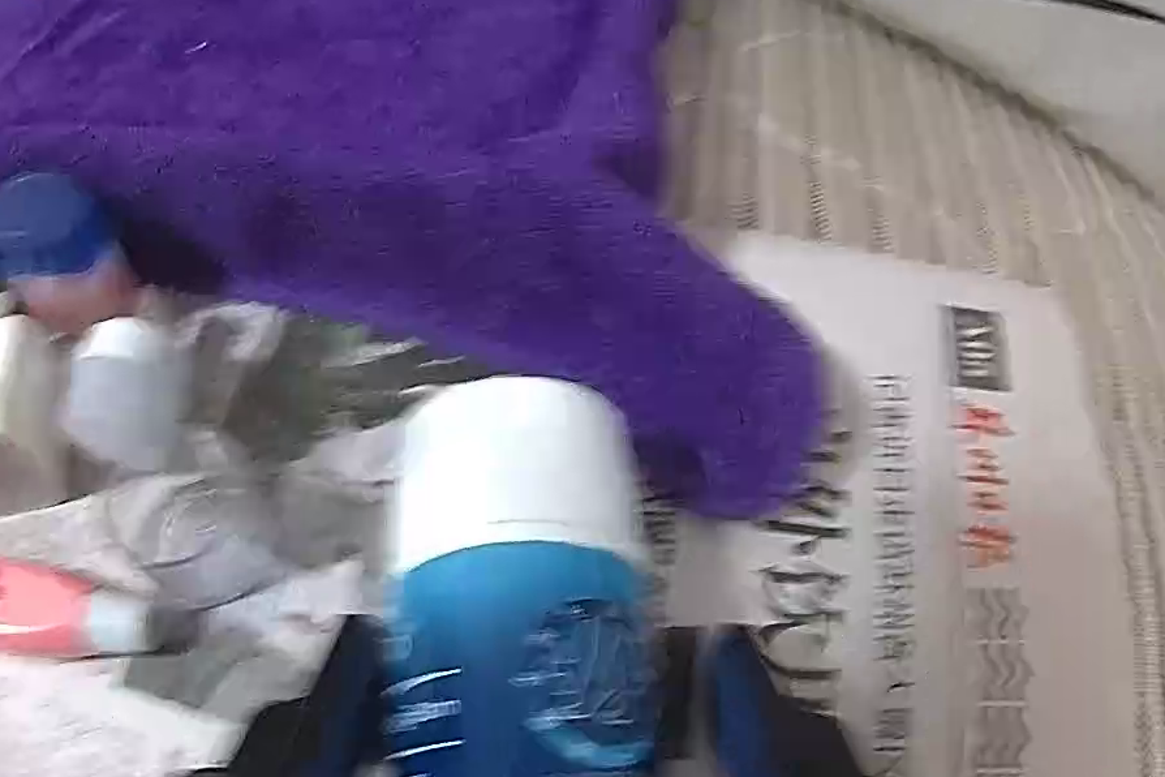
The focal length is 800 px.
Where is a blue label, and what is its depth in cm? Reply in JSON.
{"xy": [525, 689], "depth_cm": 9.0}
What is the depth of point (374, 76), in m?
0.20
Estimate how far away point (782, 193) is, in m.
0.18
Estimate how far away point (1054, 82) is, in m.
0.20
